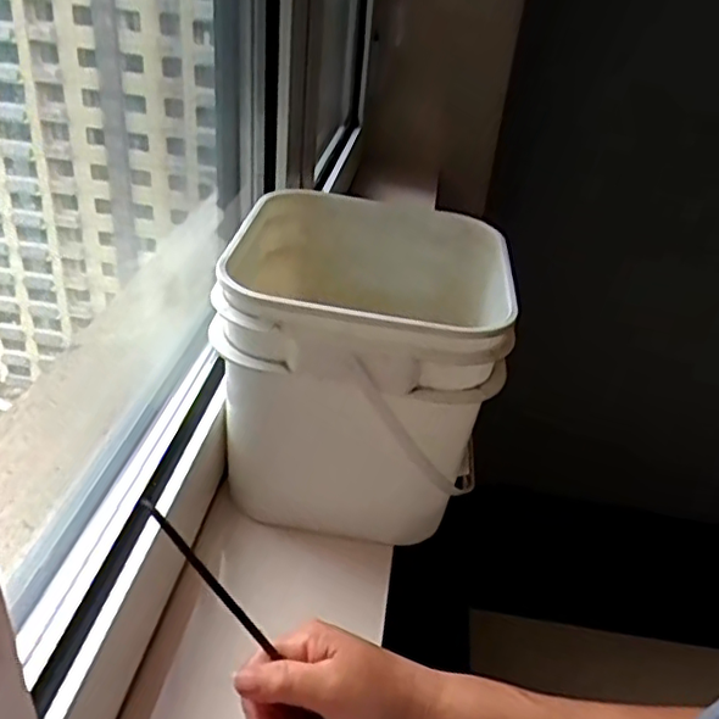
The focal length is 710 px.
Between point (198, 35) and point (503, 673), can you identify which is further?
point (503, 673)

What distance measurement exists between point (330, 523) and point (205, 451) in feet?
0.37

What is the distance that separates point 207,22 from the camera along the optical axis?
61.4cm

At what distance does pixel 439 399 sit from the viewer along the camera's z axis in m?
0.46

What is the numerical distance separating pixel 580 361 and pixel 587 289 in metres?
0.29

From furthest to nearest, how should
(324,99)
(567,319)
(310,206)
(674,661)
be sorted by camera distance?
(674,661) → (567,319) → (324,99) → (310,206)

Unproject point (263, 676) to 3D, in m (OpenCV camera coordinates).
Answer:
(-0.050, 0.166, 0.374)

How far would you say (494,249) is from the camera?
0.58 meters

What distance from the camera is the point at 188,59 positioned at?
631 mm

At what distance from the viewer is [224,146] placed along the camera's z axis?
0.66m

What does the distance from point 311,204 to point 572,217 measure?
549 millimetres

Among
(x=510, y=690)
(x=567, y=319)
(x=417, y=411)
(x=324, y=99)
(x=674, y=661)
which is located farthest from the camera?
(x=674, y=661)

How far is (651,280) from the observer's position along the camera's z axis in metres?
1.20

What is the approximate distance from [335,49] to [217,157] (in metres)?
0.65

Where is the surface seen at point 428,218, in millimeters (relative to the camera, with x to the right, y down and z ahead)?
(60, -123, 625)

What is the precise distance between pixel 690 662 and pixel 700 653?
0.095 feet

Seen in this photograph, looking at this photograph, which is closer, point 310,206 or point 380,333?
point 380,333

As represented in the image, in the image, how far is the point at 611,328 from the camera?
1.35 m

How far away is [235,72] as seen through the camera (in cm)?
63.2

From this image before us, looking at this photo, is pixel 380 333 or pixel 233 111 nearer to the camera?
pixel 380 333

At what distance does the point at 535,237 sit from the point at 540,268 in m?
0.11

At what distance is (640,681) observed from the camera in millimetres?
1604

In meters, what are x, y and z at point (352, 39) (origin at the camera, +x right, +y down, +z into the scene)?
(-0.012, -0.559, 1.247)
